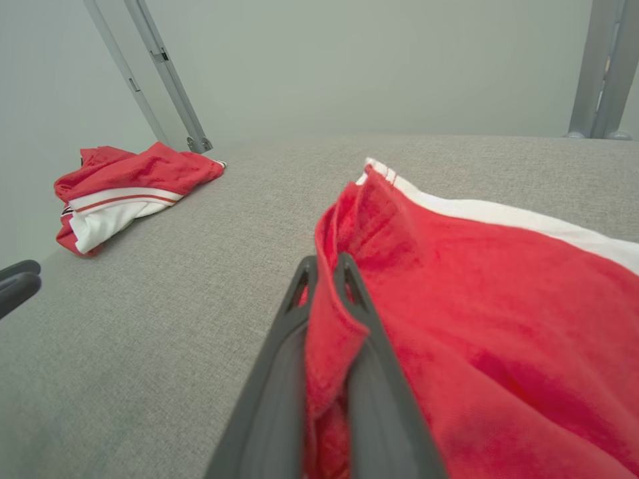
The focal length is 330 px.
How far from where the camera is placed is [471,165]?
307 mm

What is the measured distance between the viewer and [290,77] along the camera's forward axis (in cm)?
77.2

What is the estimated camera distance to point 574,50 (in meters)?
0.494

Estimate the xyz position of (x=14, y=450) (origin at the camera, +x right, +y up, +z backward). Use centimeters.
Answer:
(-21.5, -14.9, -21.7)

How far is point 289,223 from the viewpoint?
29.9cm

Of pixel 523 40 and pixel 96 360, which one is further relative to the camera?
pixel 523 40

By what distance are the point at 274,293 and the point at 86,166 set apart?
31.1 centimetres

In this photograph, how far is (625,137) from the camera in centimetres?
53.0

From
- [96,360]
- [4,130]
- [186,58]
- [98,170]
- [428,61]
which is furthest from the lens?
[186,58]

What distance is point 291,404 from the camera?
0.203 ft

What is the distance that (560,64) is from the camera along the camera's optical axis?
51.3 cm

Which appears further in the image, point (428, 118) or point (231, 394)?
point (428, 118)

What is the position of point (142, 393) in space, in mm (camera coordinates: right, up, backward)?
(-116, -102, -212)

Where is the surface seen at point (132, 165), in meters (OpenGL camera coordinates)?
(-0.223, 0.088, -0.385)

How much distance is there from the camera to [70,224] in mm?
356

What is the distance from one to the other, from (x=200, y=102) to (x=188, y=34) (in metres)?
0.185

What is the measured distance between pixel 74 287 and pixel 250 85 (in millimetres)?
692

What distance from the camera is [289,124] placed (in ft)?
2.817

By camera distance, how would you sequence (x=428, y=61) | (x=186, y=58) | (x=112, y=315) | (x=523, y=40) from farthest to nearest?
(x=186, y=58) > (x=428, y=61) > (x=523, y=40) > (x=112, y=315)

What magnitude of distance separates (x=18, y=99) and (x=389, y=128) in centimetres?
81.3

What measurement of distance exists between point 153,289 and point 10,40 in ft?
2.546

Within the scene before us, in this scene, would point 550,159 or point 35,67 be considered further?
point 35,67

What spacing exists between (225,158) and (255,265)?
28.7cm
